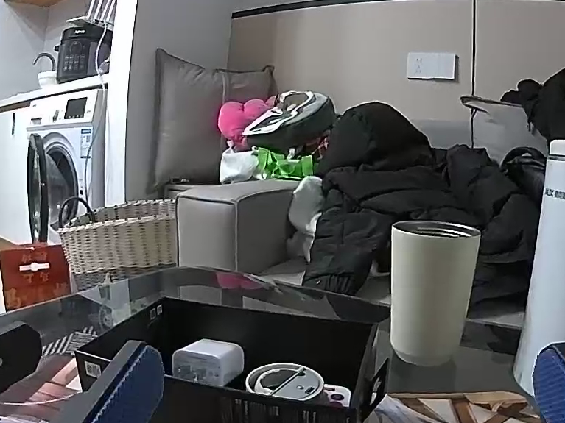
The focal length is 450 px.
Which side of the frame should the arm head for if it wants to touch the cream tumbler near (432, 264): left or right? right
If this image were projected onto a see-through screen, is the cream tumbler near (432, 264) on the left or right for viewers behind the screen? left
